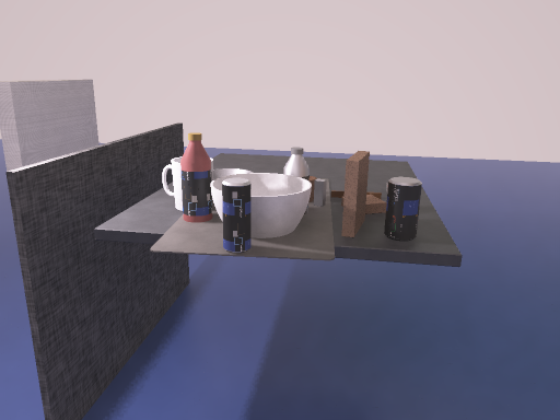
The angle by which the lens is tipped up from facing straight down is 73°.
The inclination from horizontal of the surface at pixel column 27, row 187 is 90°.
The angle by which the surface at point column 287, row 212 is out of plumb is 16°.
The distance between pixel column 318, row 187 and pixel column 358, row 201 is 21.4 cm.
